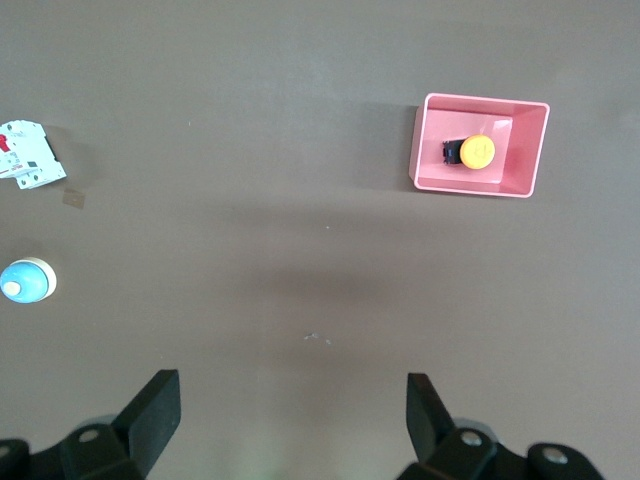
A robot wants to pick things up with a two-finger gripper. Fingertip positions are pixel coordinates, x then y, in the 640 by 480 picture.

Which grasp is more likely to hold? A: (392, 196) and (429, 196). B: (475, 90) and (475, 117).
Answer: B

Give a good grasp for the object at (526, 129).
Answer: [[474, 115], [478, 91]]

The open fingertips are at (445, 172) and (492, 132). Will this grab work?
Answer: Yes

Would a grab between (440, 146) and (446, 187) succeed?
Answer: No

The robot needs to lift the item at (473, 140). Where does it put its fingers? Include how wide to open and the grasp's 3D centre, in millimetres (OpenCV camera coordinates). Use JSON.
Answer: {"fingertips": [[465, 175], [471, 126]], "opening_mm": 59, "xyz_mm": [177, -110, 468]}

